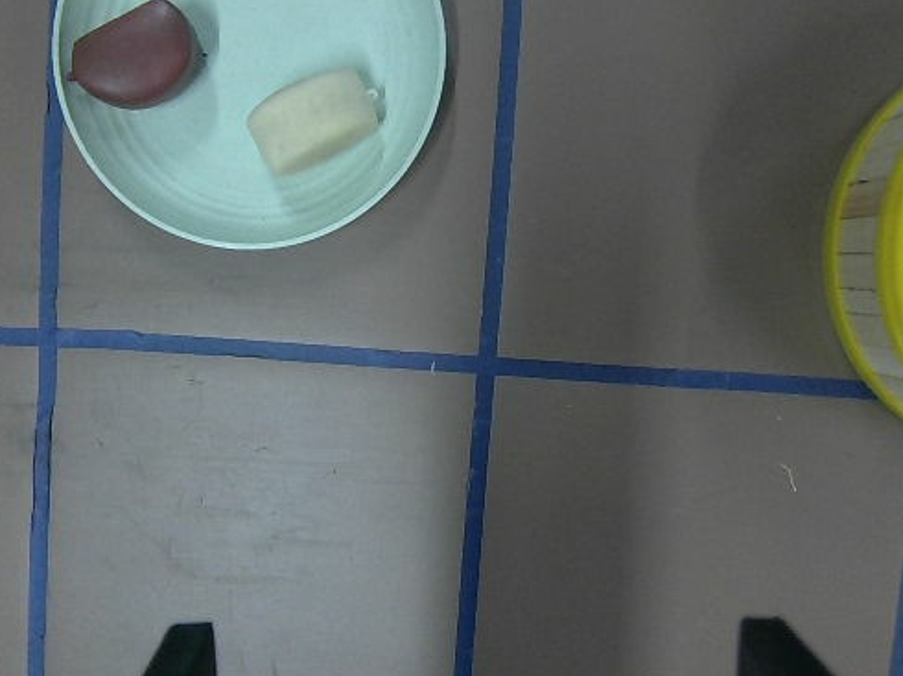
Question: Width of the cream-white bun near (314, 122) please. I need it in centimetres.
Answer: Just about 3.9 centimetres.

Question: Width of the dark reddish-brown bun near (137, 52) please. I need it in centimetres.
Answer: Just about 4.4 centimetres.

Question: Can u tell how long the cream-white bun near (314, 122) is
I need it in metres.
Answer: Approximately 0.067 metres.

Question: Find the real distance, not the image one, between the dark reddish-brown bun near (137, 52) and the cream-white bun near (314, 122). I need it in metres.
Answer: Best guess: 0.092 metres.

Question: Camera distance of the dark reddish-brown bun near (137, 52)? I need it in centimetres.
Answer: The depth is 41.7 centimetres.

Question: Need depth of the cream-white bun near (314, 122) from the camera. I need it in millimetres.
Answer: Around 421 millimetres.

